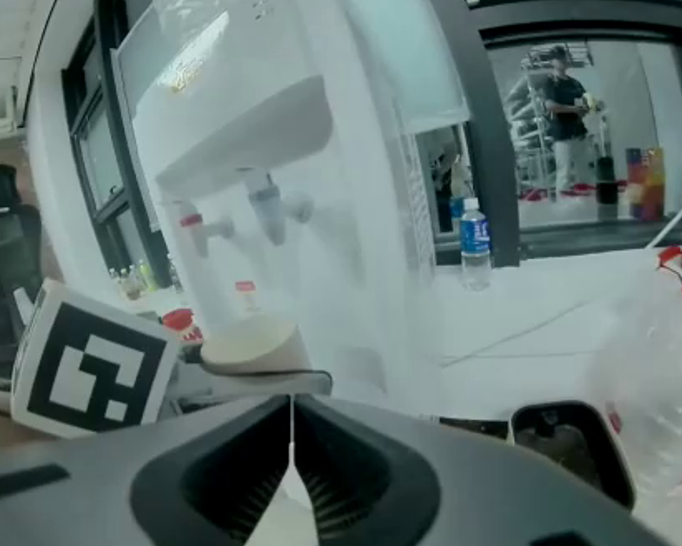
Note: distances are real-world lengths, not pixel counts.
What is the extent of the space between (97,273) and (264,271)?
2.23 metres

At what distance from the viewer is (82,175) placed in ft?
4.22

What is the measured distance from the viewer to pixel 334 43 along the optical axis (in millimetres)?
136

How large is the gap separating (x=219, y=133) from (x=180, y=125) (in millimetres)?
59

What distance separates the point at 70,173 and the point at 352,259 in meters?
2.48

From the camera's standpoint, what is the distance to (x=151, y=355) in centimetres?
9.8

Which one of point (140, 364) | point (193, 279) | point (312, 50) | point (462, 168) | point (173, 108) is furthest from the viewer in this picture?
point (462, 168)

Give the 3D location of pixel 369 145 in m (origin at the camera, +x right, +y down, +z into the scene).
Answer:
(0.021, -0.085, 0.160)

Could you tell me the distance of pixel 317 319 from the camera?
0.26m

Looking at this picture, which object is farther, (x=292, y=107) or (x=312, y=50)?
(x=292, y=107)

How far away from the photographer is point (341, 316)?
9.76 inches

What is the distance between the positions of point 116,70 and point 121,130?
42.2 centimetres

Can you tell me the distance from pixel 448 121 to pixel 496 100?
0.493 ft

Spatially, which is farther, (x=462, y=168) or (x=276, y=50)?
(x=462, y=168)

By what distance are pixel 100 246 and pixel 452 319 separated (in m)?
2.41

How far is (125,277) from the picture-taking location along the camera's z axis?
1.17m

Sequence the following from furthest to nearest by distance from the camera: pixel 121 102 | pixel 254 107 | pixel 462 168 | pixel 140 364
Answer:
pixel 121 102 → pixel 462 168 → pixel 254 107 → pixel 140 364

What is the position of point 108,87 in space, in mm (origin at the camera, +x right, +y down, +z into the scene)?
(-1300, -1136, 877)

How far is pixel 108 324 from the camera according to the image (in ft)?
0.28

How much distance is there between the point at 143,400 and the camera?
9.2 centimetres

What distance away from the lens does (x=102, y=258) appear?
1488 millimetres

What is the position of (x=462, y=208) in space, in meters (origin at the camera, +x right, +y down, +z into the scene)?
(0.451, -0.235, 0.902)

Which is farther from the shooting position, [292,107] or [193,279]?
[193,279]
